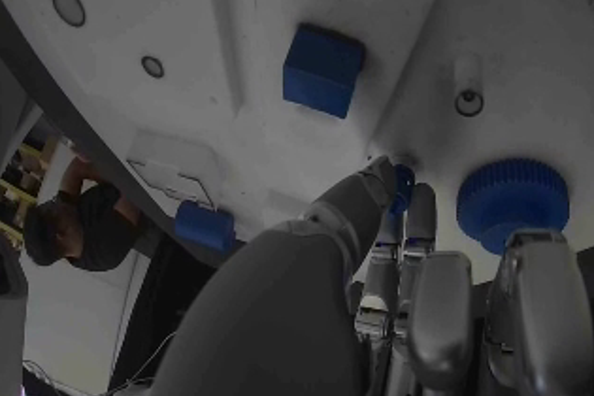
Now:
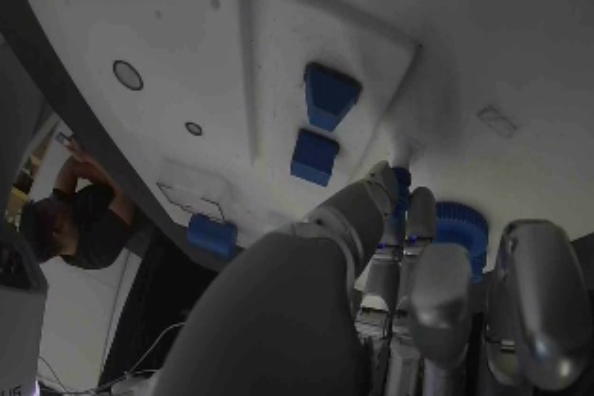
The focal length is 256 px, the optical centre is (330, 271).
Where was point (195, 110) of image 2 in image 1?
[150, 36]
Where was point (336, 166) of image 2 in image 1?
[359, 91]
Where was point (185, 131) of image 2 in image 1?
[144, 72]
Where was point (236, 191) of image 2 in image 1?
[223, 163]
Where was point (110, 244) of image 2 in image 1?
[115, 244]
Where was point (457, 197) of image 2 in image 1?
[540, 147]
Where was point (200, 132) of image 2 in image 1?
[161, 71]
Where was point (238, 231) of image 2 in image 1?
[234, 219]
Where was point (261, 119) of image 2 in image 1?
[240, 30]
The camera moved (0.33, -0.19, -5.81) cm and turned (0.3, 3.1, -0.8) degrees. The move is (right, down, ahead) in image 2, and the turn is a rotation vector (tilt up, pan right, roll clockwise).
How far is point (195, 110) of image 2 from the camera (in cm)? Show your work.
Match in image 1: (150, 36)
Lens distortion: too large to triangulate
Depth ≈ 12.5 cm
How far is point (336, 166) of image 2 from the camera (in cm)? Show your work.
Match in image 1: (359, 91)
Lens distortion: too large to triangulate
Depth ≈ 14.3 cm
